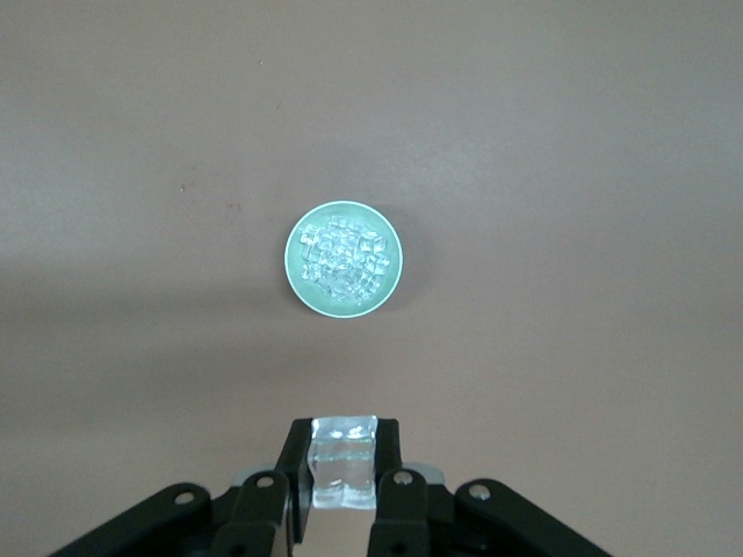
will need to grip the bowl, how wide is it
(Unit: cm)

13.7 cm.

Can you see whether the bowl or the ice located at column 341, row 451 is farther from the camera?

The bowl.

